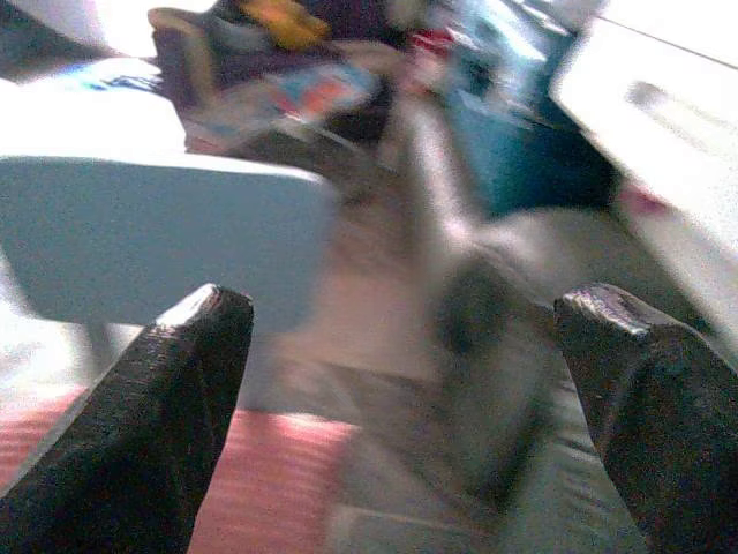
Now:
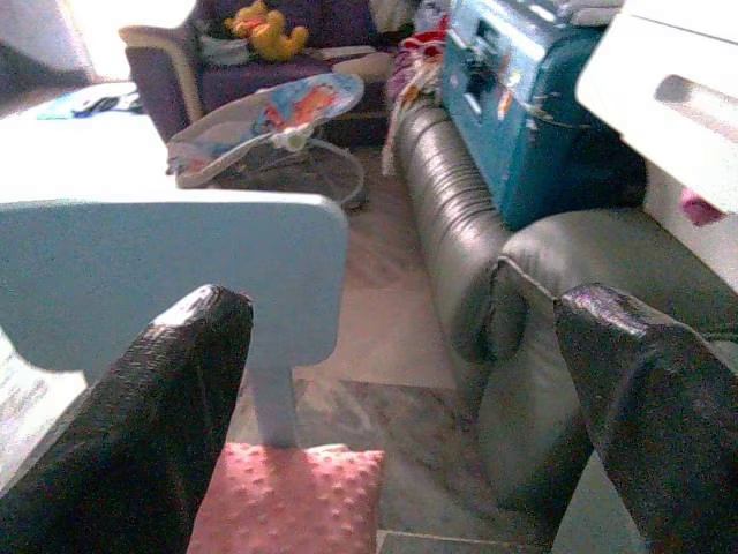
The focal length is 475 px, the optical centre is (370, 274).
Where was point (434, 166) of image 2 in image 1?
[428, 161]
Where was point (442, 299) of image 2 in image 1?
[426, 288]
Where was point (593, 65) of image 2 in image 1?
[575, 71]
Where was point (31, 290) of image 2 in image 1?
[34, 241]
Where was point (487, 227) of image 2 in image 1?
[471, 222]
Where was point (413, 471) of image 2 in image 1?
[387, 453]
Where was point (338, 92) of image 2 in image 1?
[346, 84]
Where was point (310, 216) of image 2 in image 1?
[301, 191]
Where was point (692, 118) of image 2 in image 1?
[649, 123]
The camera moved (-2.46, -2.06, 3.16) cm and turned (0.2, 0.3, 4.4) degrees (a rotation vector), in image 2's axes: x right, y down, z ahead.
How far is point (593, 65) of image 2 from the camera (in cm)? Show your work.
Match in image 1: (575, 71)
Lens distortion: small
Corrected for the turn = (575, 71) rotated by (-0.2, -0.3, -4.4) degrees = (556, 58)
Shift in x = 556 − 593 = -37 px
Pixels from centre = 556 − 370 = 186 px
Depth = (focal length × move right − pixels from centre × move ahead) / shift = (475 × (-2.46) − 186 × 3.16) / (-37) = (-1168.5 − 587.76) / (-37) = -1756.26 / (-37) = 47.5 cm
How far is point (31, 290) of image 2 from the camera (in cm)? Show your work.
Match in image 1: (34, 241)
Lens distortion: small
Corrected for the turn = (34, 241) rotated by (-0.2, -0.3, -4.4) degrees = (29, 269)
Shift in y = 269 − 290 = -21 px
Pixels from centre = 269 − 274 = -5 px
Depth = (focal length × move down − pixels from centre × move ahead) / shift = (475 × (-2.06) − (-5) × 3.16) / (-21) = (-978.5 − (-15.8)) / (-21) = -962.7 / (-21) = 45.8 cm
